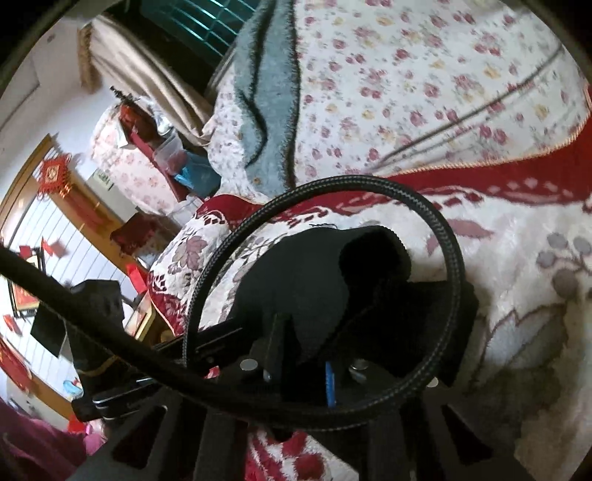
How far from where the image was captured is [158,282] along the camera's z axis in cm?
70.6

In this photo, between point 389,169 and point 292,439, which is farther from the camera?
point 389,169

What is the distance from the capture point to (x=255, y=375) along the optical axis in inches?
3.05

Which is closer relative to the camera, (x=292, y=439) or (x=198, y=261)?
(x=292, y=439)

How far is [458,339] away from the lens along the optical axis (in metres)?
0.098

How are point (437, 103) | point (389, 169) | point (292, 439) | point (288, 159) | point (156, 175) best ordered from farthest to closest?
point (156, 175), point (288, 159), point (389, 169), point (437, 103), point (292, 439)

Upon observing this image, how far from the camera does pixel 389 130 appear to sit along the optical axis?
1.094 feet

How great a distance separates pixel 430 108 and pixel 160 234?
5.808ft

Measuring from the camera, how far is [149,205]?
1526mm

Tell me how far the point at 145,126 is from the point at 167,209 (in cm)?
71.0

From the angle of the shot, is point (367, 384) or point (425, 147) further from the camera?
point (425, 147)

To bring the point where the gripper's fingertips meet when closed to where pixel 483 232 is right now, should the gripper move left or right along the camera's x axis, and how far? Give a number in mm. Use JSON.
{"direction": "right", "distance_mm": 171}

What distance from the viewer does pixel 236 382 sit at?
7.3 centimetres

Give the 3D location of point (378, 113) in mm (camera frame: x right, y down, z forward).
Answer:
(147, -275, 335)

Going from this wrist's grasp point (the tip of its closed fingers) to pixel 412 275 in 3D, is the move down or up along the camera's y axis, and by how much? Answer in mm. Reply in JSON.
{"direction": "up", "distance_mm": 25}

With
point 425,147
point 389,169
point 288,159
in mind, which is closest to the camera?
point 425,147

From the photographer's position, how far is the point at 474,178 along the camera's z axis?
0.227 metres

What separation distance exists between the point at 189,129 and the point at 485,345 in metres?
1.299

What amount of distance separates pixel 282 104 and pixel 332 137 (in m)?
0.186

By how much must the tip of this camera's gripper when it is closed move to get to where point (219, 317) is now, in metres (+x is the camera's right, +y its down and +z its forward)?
(-0.137, 0.058, 0.240)

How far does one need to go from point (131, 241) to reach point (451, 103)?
1862 mm

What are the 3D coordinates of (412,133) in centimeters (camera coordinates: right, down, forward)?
(19.2, -21.8, 30.2)

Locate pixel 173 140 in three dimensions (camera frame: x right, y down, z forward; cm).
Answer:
(-66.3, -65.4, 95.5)

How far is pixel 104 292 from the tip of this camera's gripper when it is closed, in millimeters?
171

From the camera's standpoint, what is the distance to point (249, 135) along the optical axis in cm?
62.1

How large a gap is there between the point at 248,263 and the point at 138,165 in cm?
157.1

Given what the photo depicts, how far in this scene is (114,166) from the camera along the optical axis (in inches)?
50.10
